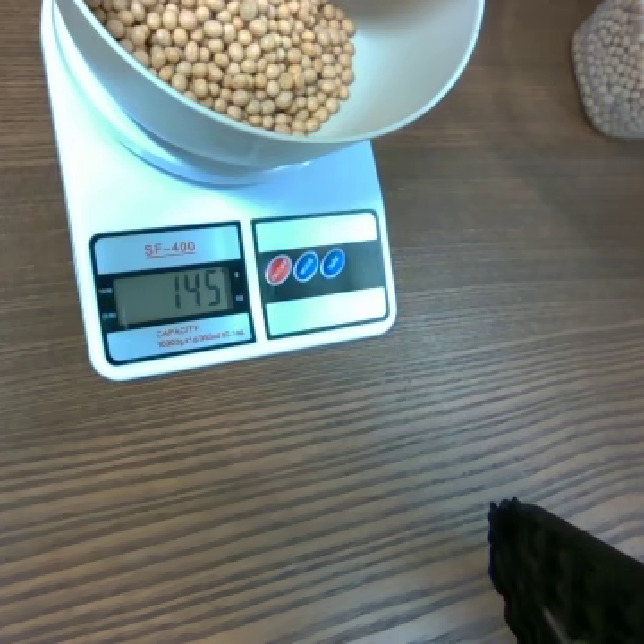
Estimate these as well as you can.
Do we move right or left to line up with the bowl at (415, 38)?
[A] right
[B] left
A
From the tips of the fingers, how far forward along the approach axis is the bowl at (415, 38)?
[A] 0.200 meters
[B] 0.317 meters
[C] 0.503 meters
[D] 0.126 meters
A
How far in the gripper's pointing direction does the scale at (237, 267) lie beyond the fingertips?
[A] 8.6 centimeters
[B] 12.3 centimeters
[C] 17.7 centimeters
C
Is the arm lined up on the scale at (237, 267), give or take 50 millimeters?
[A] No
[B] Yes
B
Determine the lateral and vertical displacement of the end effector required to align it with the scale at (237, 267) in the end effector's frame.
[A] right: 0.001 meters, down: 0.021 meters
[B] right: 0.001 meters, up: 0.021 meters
A
